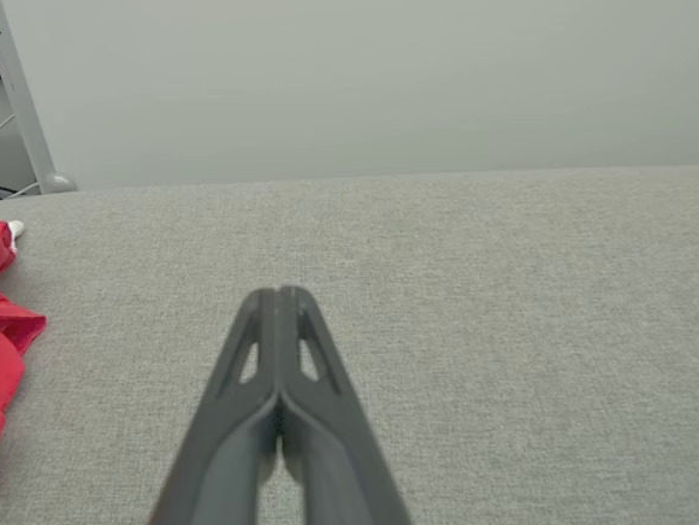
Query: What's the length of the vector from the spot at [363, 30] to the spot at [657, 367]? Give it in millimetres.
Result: Approx. 447 mm.
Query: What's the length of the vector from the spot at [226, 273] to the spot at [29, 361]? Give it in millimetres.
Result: Approx. 122 mm.
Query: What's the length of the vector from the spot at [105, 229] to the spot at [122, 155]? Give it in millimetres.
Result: Approx. 328 mm.
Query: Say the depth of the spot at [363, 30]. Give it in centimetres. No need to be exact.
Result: Approx. 61 cm.
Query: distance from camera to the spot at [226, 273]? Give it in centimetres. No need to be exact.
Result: Approx. 35 cm.
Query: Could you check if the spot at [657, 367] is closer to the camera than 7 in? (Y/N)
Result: N.
